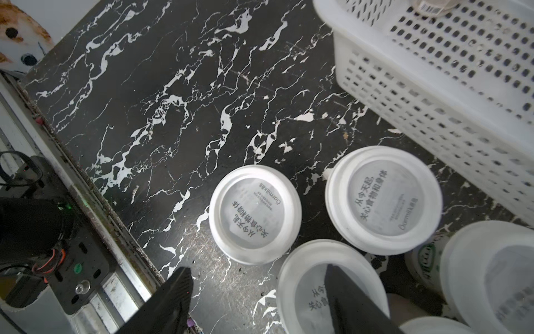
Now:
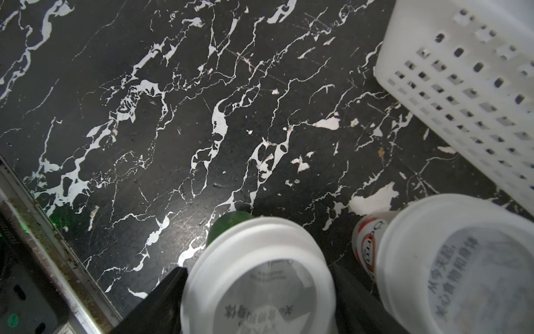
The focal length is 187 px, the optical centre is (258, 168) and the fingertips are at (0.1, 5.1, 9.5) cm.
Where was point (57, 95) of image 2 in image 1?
[110, 109]
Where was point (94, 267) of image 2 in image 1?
[135, 230]
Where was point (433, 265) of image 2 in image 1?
[359, 189]
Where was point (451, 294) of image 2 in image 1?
[371, 206]
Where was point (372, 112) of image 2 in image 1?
[338, 107]
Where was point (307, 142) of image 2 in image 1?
[290, 131]
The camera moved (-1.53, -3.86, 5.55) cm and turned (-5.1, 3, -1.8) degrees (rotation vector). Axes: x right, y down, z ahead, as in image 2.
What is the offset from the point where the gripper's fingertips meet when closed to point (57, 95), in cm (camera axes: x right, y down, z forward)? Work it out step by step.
Same point in image 1: (110, 109)
Lens distortion: small
Corrected for the turn = (110, 109) rotated by (5.1, -3, 1.8) degrees = (90, 82)
Parallax in x = 90 - 57 = 33 px
Pixels from centre = 90 - 258 = -168 px
Depth = (focal length × move right - pixels from centre × move ahead) / parallax = (187 × (-1.53) - (-168) × 5.55) / 33 = (-286.11 - (-932.4)) / 33 = 646.29 / 33 = 19.6 cm
Right of the camera ≈ -21.2 cm
Down from the camera ≈ -7.2 cm
From the fingertips = (right, down, depth) - fingertips = (-21.2, -7.2, 19.6) - (0.1, 5.1, 9.5) = (-21.3, -12.3, 10.1) cm
Is that point where the fingertips would close? no
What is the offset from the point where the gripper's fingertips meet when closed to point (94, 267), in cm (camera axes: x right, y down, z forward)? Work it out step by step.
Same point in image 1: (135, 230)
Lens distortion: small
Corrected for the turn = (135, 230) rotated by (5.1, -3, 1.8) degrees = (122, 210)
Parallax in y = 210 - 267 = -57 px
Pixels from centre = 210 - 168 = 42 px
Depth = (focal length × move down - pixels from centre × move ahead) / parallax = (187 × (-3.86) - 42 × 5.55) / (-57) = (-721.82 - 233.1) / (-57) = -954.92 / (-57) = 16.8 cm
Right of the camera ≈ -14.8 cm
Down from the camera ≈ 8.3 cm
From the fingertips = (right, down, depth) - fingertips = (-14.8, 8.3, 16.8) - (0.1, 5.1, 9.5) = (-14.9, 3.2, 7.3) cm
Is that point where the fingertips would close? no
